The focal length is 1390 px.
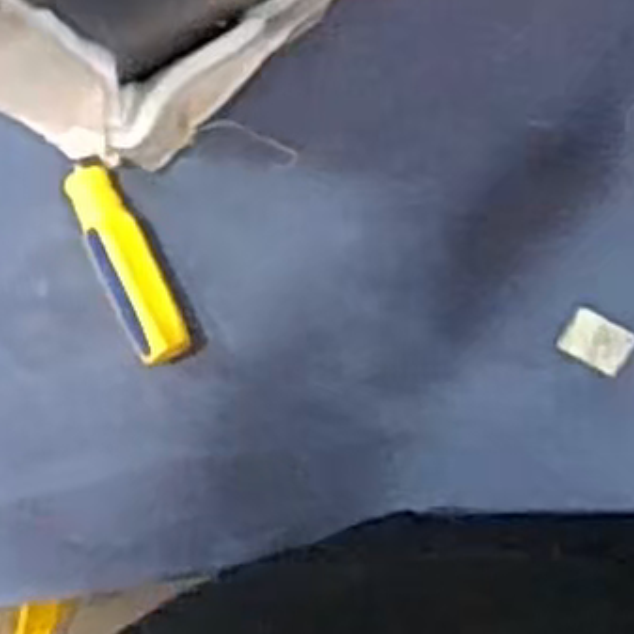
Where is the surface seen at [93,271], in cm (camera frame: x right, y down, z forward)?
(-12.2, -2.5, 76.1)

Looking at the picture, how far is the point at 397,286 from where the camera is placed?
756mm

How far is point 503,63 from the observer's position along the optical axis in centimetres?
75.0

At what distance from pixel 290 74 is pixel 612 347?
228 mm

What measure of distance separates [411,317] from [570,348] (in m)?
0.09

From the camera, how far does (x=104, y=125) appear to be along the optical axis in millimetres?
698

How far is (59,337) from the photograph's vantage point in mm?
771

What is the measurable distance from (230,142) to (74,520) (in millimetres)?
230

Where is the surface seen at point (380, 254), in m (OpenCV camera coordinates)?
(0.035, -0.034, 0.756)

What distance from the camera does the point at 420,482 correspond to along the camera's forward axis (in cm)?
75.2

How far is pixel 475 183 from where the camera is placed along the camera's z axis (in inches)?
29.54

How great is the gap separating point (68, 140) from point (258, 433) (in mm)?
188

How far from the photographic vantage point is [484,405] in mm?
750

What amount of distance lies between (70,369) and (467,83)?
0.27 m

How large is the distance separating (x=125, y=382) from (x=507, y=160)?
0.24m

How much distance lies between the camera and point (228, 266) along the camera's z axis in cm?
75.9

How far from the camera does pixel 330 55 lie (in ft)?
2.48

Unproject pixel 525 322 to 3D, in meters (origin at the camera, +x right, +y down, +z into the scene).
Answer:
(0.113, 0.003, 0.748)
